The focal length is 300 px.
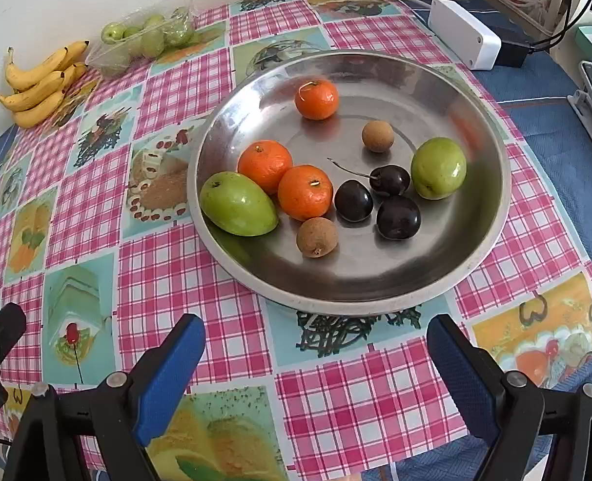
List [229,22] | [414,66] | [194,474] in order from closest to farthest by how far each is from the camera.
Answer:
1. [194,474]
2. [414,66]
3. [229,22]

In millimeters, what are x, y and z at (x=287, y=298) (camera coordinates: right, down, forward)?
(-5, 31, 161)

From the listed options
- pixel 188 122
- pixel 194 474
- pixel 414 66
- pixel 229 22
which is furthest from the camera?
pixel 229 22

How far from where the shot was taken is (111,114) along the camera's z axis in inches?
12.87

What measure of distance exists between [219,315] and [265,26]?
1.220 feet

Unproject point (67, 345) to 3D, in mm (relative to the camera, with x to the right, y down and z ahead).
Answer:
(-215, 98, 206)

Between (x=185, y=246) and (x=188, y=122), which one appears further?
(x=188, y=122)

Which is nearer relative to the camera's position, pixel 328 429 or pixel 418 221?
pixel 328 429

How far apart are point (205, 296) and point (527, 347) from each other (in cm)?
22.8

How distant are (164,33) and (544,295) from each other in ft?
1.74

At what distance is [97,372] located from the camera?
0.19 m

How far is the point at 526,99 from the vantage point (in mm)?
230

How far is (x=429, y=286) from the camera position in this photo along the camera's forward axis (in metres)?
0.15

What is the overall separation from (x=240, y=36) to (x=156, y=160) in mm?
217

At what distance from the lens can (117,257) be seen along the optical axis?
0.764ft

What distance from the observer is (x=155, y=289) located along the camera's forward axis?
0.21 meters

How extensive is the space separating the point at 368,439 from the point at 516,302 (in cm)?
13.2

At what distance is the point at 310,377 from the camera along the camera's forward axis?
0.555ft

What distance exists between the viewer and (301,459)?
0.481ft

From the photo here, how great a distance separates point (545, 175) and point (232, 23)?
46.7 cm

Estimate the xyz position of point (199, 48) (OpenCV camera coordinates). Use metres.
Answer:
(-0.140, -0.269, 0.344)

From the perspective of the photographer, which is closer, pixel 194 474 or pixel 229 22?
pixel 194 474

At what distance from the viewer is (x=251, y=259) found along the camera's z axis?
7.60 inches
